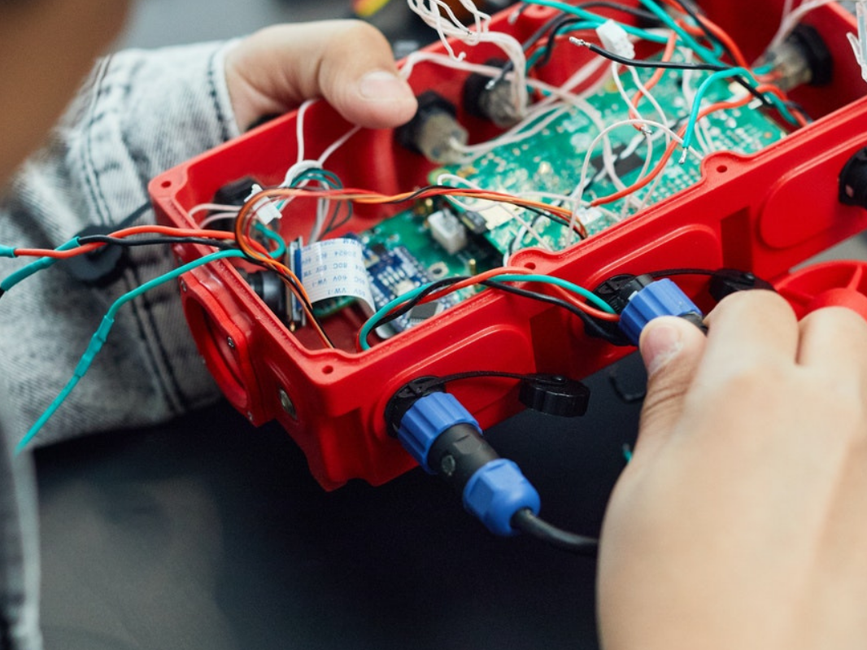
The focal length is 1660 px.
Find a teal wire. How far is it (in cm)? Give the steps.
Location: (496, 279)
Edge pixels: (361, 325), (594, 293)
Size in the image = √((594 - 361)² + (325 - 293)²) = 235 px
Actual size ≈ 6.1 cm
Depth = focal length × actual size / size in the image = 1660 × 6.1 / 235 = 43.1 cm
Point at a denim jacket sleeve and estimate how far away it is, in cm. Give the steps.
Location: (51, 301)
Edge pixels: (4, 418), (188, 46)
Size in the image = √((188 - 4)² + (418 - 46)²) = 415 px
Actual size ≈ 12.7 cm
Depth = focal length × actual size / size in the image = 1660 × 12.7 / 415 = 50.8 cm
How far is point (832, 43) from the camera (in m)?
0.495
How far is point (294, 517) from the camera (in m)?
0.493
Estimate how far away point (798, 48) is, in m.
0.500
